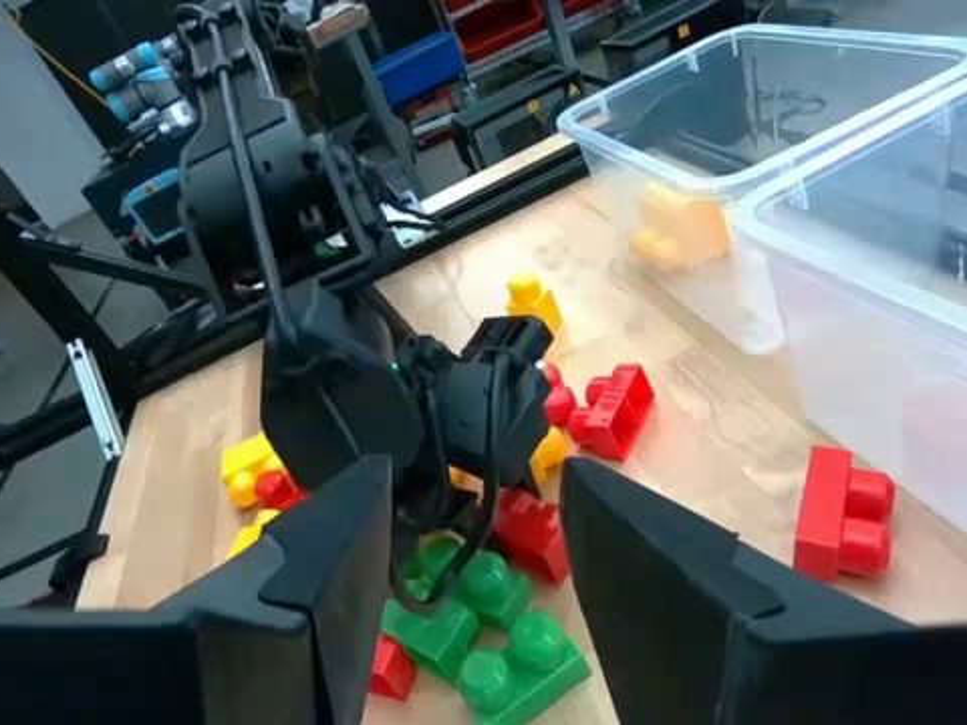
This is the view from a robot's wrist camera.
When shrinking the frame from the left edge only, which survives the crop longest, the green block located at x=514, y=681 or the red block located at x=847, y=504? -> the red block
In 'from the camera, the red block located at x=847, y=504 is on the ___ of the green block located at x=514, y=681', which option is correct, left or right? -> right
